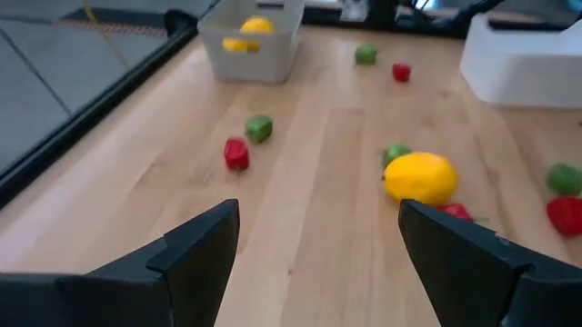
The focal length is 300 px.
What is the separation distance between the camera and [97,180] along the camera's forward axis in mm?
323

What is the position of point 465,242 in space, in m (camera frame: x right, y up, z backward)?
(0.042, -0.018, -0.072)

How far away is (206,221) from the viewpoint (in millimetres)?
85

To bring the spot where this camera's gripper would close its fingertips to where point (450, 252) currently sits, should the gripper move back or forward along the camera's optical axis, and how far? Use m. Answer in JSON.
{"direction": "back", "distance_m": 0.032}

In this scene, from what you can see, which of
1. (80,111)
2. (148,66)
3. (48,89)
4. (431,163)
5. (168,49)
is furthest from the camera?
(48,89)

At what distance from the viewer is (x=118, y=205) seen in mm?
299

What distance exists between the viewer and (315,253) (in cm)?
26.3

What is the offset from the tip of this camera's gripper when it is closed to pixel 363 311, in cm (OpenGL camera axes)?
(4.5, -9.4, -12.0)

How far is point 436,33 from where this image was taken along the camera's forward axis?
0.598 metres

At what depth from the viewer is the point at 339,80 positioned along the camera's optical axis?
1.568 feet

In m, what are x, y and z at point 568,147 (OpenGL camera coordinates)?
(0.343, 0.024, -0.363)

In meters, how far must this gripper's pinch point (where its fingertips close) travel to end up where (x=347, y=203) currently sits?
0.200

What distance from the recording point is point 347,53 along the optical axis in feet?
1.800

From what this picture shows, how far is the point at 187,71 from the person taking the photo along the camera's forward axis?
0.497m

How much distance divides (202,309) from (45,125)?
230.4cm

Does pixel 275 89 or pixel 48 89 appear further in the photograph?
pixel 48 89

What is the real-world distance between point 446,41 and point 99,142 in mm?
635

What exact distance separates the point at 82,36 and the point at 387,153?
349.3 cm

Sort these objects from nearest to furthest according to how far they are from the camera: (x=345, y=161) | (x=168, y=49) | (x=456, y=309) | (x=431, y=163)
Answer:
1. (x=456, y=309)
2. (x=431, y=163)
3. (x=345, y=161)
4. (x=168, y=49)

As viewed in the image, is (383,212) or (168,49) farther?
(168,49)

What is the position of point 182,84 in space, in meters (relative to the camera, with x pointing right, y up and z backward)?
(-0.177, 0.131, -0.468)

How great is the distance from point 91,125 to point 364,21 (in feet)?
1.751

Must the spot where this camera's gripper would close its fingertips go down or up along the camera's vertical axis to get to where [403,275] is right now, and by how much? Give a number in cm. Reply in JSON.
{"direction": "down", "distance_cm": 7.3}

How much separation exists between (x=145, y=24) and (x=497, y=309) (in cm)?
367.6

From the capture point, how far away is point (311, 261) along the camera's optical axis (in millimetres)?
258

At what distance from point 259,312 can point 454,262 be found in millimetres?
189

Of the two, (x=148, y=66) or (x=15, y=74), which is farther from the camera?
(x=15, y=74)
